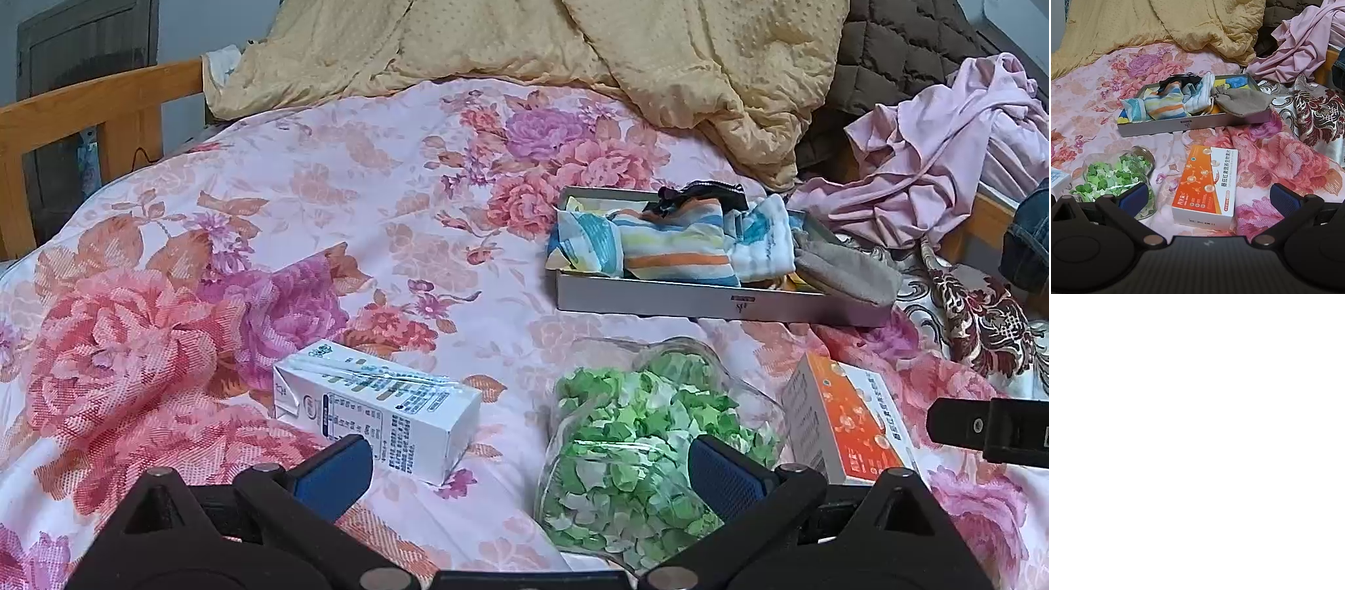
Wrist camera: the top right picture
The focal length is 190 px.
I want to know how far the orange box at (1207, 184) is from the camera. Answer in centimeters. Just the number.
24.8
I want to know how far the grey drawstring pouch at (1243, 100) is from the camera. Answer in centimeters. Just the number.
39.6
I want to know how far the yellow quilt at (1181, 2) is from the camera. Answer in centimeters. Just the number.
74.9
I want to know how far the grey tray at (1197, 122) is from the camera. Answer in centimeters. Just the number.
40.0
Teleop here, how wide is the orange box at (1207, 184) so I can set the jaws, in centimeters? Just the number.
7.5
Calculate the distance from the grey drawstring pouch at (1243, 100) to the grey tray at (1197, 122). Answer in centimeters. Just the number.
10.8
